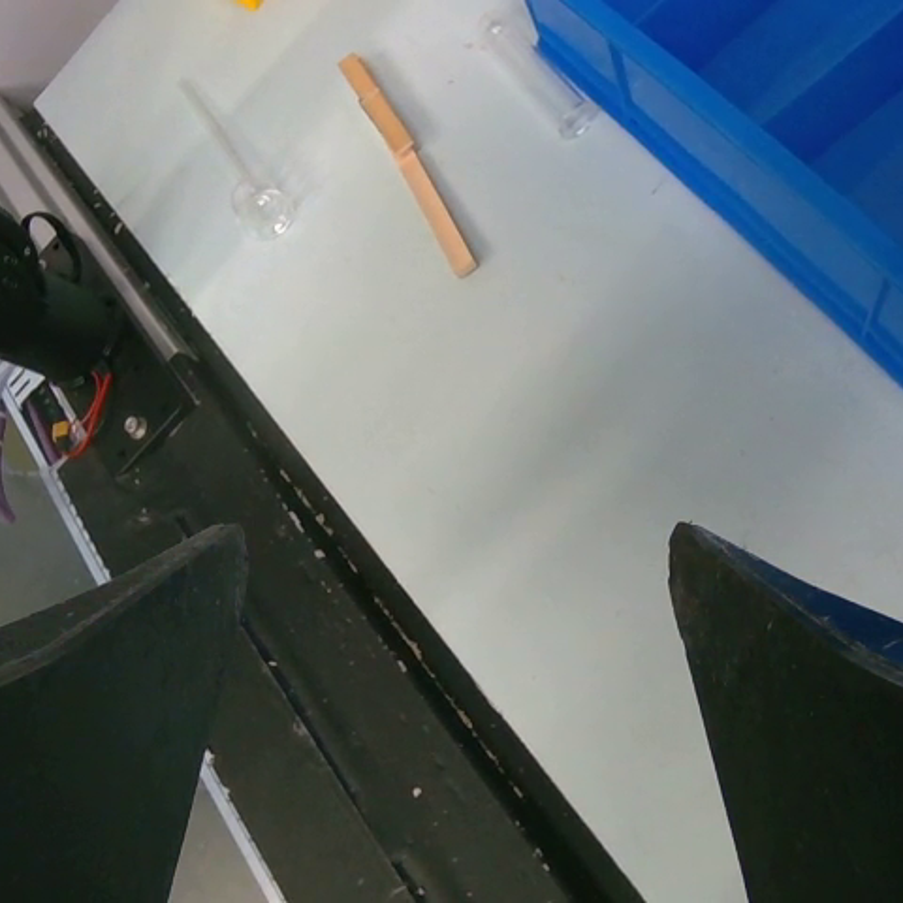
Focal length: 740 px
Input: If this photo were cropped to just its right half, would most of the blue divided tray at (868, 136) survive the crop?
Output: Yes.
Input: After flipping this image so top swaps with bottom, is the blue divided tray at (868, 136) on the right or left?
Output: Right.
